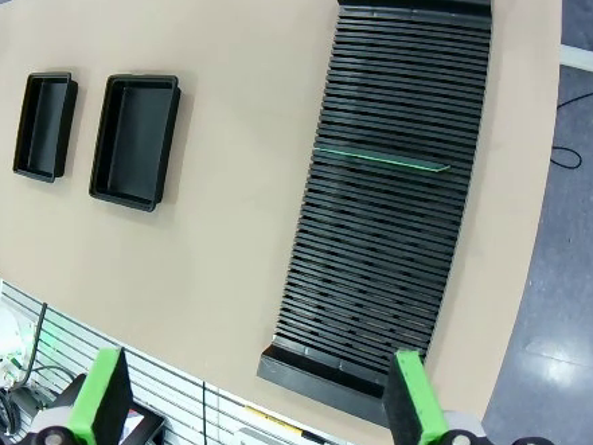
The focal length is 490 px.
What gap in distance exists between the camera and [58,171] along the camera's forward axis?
29.03 inches

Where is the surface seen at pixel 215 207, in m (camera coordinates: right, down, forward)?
(-0.106, -0.020, 0.628)

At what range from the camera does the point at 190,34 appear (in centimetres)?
64.6

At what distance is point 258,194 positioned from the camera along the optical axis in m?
0.601

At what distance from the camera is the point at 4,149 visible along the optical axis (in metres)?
0.845

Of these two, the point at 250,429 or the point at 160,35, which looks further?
the point at 250,429

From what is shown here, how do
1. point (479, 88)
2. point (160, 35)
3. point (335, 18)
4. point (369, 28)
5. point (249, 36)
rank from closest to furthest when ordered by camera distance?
point (479, 88) → point (369, 28) → point (335, 18) → point (249, 36) → point (160, 35)

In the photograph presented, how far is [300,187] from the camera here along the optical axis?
22.67 inches

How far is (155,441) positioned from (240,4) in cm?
79.6

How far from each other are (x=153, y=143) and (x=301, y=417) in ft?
1.418

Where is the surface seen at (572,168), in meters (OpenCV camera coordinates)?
(0.773, -0.150, 1.191)

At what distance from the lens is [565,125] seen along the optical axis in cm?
119.5

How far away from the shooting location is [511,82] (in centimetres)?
46.9

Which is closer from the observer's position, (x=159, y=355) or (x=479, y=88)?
(x=479, y=88)

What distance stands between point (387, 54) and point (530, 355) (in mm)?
1084

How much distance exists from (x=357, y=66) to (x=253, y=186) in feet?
0.645

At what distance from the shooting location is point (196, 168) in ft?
2.099

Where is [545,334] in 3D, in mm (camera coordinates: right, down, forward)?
(712, 310, 1220)

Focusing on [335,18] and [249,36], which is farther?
[249,36]

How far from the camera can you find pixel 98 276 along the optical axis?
722 mm

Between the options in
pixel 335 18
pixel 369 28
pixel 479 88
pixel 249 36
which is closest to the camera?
pixel 479 88

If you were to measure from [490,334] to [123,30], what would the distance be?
2.252 ft

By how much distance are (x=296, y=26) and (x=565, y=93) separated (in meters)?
0.988
